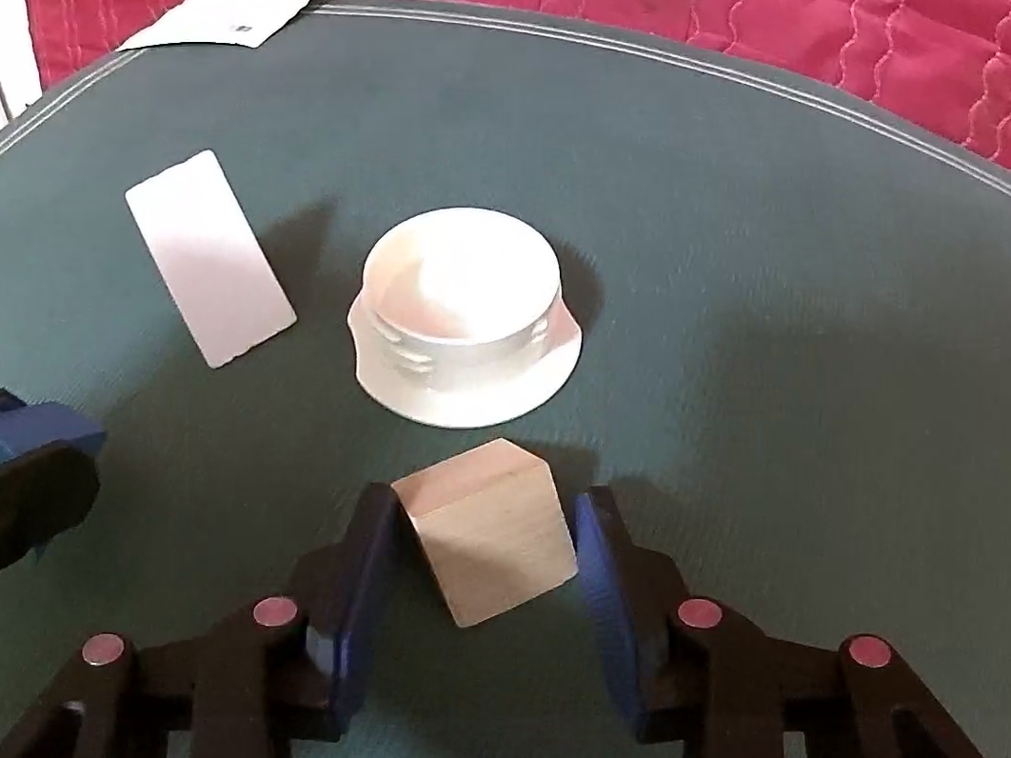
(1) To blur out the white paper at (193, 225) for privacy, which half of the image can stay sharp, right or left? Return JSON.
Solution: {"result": "right"}
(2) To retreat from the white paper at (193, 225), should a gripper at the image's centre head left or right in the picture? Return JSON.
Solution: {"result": "right"}
